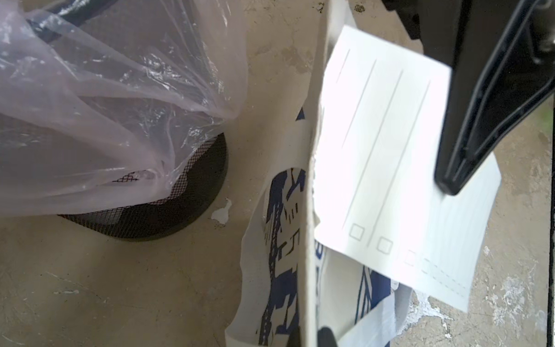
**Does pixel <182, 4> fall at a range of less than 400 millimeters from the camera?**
Yes

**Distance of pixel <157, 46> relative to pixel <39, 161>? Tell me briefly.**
About 84 millimeters.

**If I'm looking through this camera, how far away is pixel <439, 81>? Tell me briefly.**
Approximately 101 millimeters.

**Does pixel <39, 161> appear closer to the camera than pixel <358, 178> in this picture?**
No

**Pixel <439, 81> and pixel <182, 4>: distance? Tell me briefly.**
About 135 millimeters apart.

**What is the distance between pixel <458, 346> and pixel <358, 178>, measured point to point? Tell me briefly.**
308 millimeters or so.

